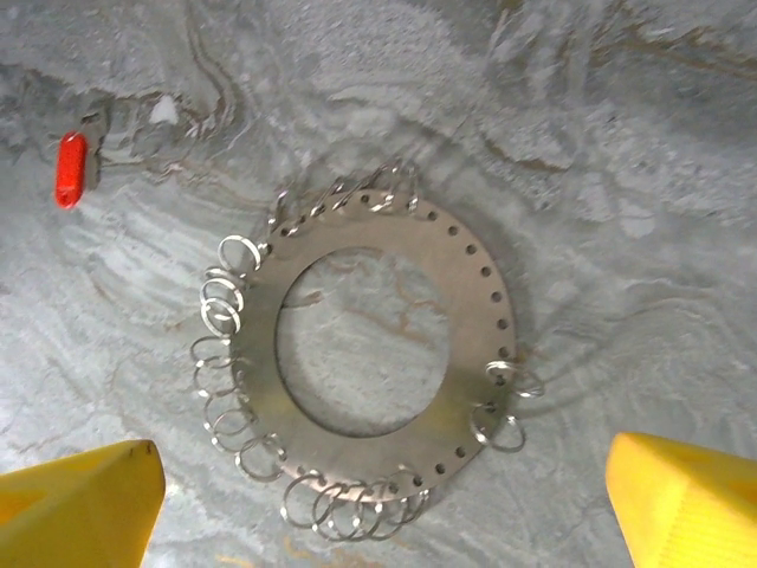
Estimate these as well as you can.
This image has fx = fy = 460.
Q: How far is the red key seen at (72, 153) laterally from where the fingertips are?
A: left by 7.5 inches B: right by 7.5 inches
A: A
Q: From the fingertips, how far forward (along the gripper axis) is the red key seen at (72, 153)?
A: 8.8 inches B: 12.8 inches
A: A
